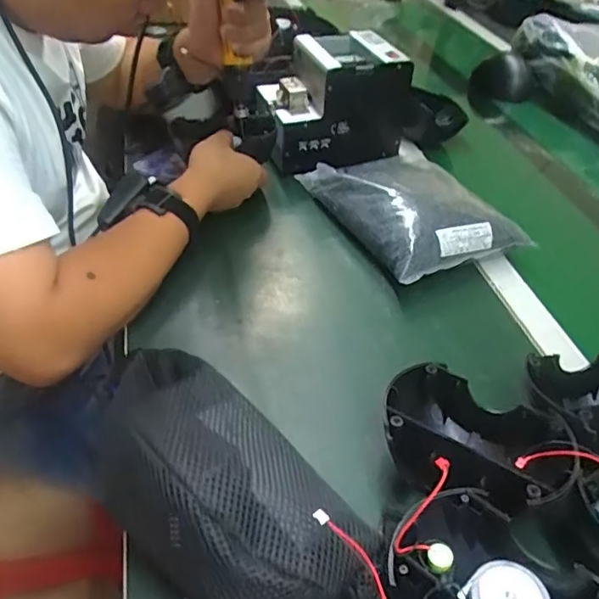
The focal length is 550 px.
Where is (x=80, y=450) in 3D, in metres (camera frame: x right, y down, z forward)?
(-0.265, 0.182, 0.669)

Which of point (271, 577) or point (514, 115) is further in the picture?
point (514, 115)

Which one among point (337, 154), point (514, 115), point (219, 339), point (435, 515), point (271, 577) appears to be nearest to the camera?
point (271, 577)

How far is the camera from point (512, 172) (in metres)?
1.33

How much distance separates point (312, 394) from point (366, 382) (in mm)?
56

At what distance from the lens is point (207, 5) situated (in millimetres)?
636

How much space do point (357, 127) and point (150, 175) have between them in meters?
0.29

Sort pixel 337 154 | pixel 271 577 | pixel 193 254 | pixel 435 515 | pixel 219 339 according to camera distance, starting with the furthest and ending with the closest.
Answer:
pixel 337 154 → pixel 193 254 → pixel 219 339 → pixel 435 515 → pixel 271 577

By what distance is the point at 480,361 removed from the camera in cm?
53.0

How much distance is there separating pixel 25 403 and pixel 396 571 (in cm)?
50.7

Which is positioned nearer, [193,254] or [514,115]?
[193,254]

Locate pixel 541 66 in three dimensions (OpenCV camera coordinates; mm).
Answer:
(455, -438, 1039)

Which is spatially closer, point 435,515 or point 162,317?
point 435,515

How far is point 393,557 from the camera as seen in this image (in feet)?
1.06

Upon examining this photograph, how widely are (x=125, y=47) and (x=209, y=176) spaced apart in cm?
25.6

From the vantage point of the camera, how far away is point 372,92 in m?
0.72

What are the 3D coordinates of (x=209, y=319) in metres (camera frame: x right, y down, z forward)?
(-0.087, 0.019, 0.540)

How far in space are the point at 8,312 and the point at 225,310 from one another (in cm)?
19.2

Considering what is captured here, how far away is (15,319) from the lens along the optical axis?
0.46m

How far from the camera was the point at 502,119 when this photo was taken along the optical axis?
3.607 ft

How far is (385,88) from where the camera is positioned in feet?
2.38

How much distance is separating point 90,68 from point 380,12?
1.18 metres

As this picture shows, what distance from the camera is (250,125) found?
68.3 centimetres
